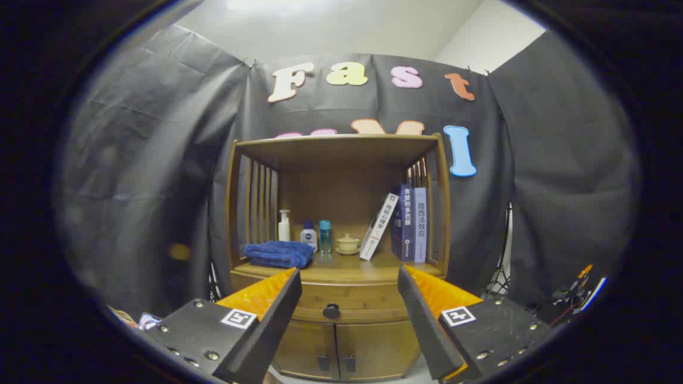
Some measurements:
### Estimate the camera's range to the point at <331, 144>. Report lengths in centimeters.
The camera is 51.0 cm from the point at <331, 144>.

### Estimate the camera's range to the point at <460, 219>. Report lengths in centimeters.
The camera is 77.4 cm from the point at <460, 219>.

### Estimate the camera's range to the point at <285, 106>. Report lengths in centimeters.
The camera is 97.0 cm from the point at <285, 106>.

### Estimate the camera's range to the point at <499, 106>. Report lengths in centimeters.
The camera is 86.4 cm from the point at <499, 106>.

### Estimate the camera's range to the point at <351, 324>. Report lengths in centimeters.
The camera is 34.8 cm from the point at <351, 324>.

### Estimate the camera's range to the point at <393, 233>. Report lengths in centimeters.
The camera is 65.9 cm from the point at <393, 233>.

